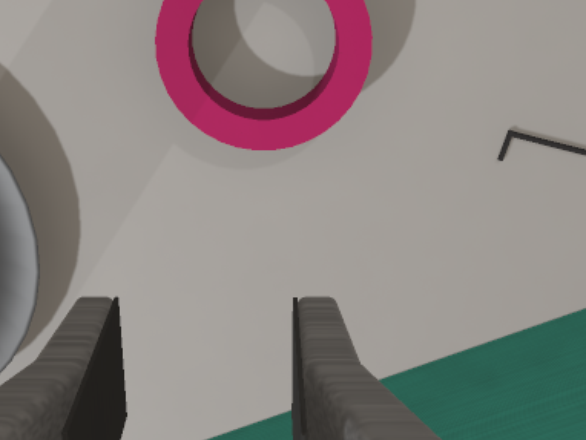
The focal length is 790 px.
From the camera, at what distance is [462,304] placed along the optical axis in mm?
481

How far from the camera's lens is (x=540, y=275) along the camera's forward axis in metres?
0.475

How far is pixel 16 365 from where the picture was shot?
489mm

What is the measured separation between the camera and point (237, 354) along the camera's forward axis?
490 mm

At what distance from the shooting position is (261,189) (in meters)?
0.449

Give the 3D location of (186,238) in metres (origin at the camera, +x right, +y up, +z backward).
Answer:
(-0.062, -0.011, -0.459)

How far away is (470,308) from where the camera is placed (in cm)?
48.2

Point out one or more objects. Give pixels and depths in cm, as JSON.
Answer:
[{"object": "hex key", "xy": [539, 141], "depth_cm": 44.0}]

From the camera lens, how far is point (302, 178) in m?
0.447

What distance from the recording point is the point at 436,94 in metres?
0.431
